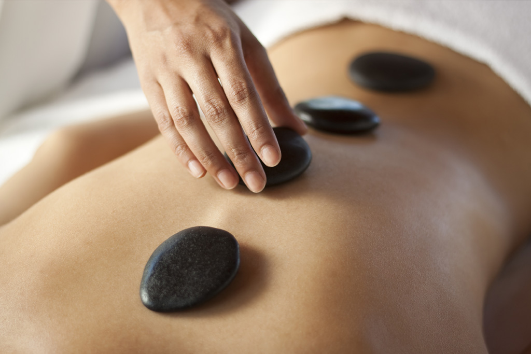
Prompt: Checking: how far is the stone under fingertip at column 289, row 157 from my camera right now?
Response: It's about 433 mm away.

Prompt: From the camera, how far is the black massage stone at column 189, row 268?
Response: Around 363 mm.

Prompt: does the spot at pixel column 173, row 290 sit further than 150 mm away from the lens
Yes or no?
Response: yes

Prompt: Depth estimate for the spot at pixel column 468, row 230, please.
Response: That's 447 mm.

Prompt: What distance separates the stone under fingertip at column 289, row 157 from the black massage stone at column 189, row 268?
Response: Roughly 113 mm in a straight line.

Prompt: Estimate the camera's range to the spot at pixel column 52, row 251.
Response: It's 385 mm away.

